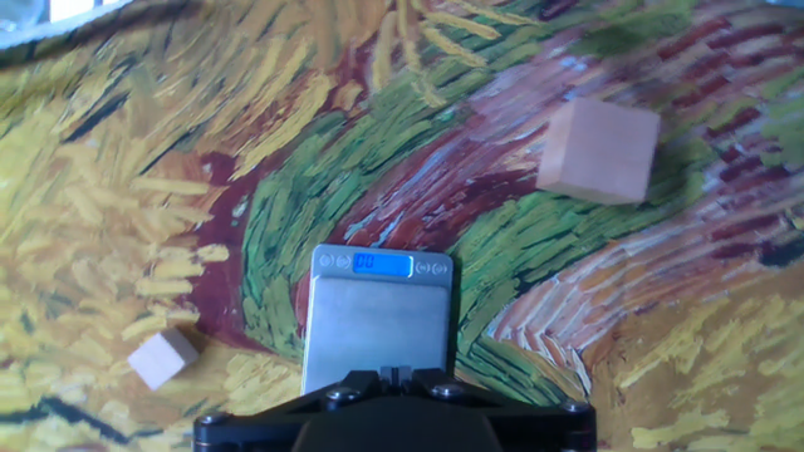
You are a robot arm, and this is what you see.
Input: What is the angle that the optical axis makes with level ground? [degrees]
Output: ~89 degrees
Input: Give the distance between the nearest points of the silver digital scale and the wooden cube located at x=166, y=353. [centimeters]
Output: ~7.6cm
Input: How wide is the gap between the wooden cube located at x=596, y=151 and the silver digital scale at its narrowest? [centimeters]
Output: ~8.3cm
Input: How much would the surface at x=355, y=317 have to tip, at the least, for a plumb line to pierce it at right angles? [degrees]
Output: ~2 degrees
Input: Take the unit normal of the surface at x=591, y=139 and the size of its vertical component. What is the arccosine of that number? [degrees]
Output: ~2 degrees
